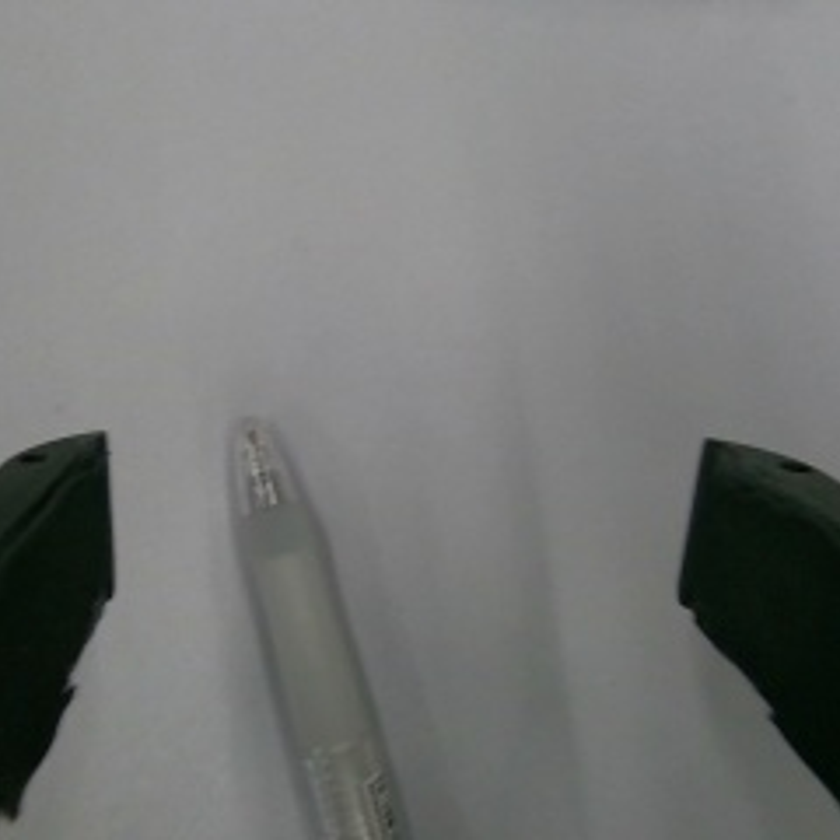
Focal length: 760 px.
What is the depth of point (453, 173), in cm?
14.2
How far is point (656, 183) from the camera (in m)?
0.141
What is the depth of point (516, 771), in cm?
12.5
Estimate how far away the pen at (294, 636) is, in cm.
13.1
